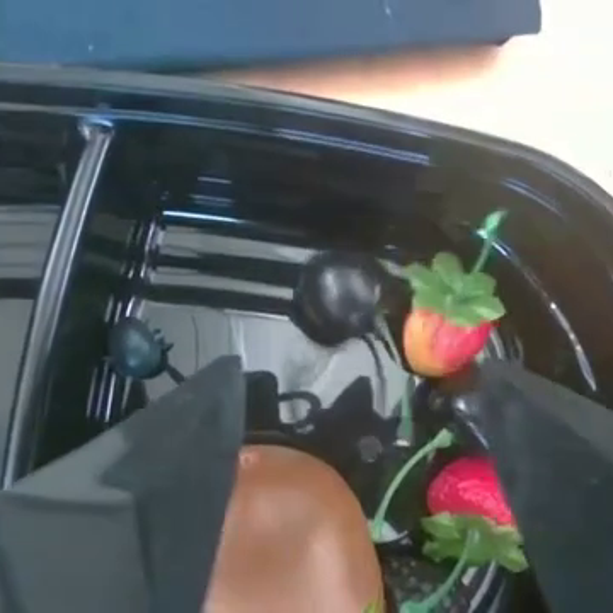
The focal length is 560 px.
The separation between the fingertips and the brown oval fruit @ (292, 537) measures 29 mm.
The separation between the fingertips and the dark round berry @ (339, 295) measures 36 mm.
